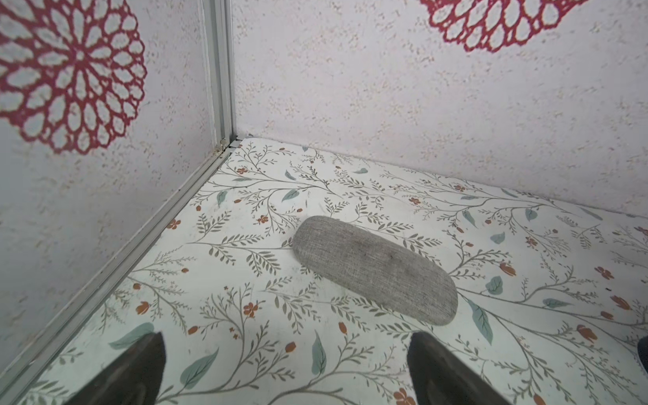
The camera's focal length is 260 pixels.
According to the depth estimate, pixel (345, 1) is 39.1 cm from the camera.
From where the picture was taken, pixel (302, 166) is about 42.9 cm away.
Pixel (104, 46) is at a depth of 23.5 cm.
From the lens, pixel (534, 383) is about 23.5 cm away.
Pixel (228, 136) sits 49.7 cm from the camera.
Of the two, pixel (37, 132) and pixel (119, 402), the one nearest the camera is pixel (119, 402).
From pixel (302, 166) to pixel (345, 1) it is 23.6 cm.
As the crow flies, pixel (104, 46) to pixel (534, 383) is 47.6 cm.
